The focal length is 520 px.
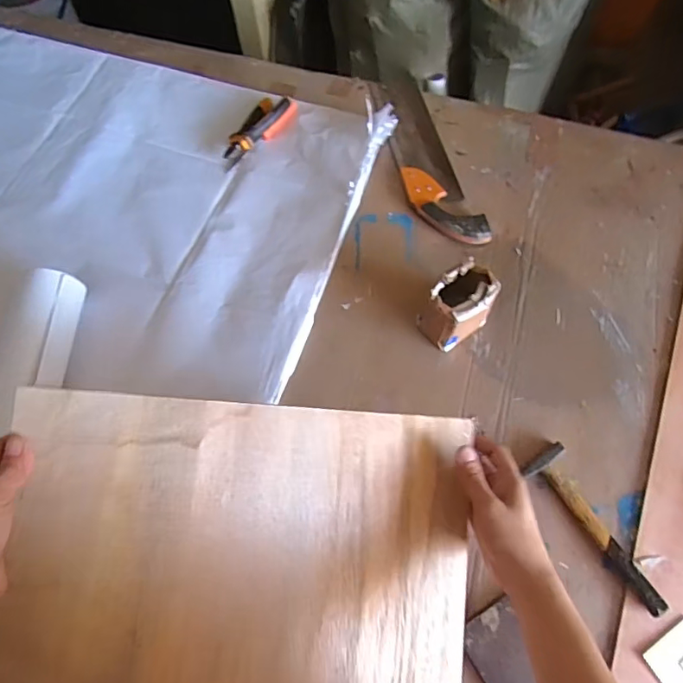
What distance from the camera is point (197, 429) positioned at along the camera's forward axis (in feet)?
1.505

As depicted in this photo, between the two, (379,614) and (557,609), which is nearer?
(557,609)

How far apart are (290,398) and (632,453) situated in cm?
44.3

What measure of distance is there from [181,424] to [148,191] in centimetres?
51.3

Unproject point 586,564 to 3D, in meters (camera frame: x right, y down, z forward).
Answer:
(0.286, 0.260, 0.609)

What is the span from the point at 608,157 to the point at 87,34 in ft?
3.259

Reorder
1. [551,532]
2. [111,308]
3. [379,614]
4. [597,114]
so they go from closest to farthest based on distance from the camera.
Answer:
[379,614], [551,532], [111,308], [597,114]

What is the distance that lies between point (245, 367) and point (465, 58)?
116.8 cm

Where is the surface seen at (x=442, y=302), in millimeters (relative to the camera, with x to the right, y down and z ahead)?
(127, -49, 656)

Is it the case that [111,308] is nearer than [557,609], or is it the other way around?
[557,609]

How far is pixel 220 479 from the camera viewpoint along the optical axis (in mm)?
460

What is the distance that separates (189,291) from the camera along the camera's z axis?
0.747 meters

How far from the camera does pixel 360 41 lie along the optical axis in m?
1.397

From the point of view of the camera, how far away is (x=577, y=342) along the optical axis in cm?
73.1

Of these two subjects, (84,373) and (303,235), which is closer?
(84,373)

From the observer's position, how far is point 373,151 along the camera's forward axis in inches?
33.18

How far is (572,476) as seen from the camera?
0.653m

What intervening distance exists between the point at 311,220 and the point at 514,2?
2.840ft

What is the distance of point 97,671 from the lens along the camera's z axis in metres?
0.414

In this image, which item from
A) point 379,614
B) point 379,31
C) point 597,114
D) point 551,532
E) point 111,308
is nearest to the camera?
point 379,614

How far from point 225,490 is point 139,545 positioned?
3.15 inches

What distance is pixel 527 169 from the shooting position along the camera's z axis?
85.9cm

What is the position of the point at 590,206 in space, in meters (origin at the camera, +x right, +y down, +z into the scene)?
(0.395, -0.214, 0.827)
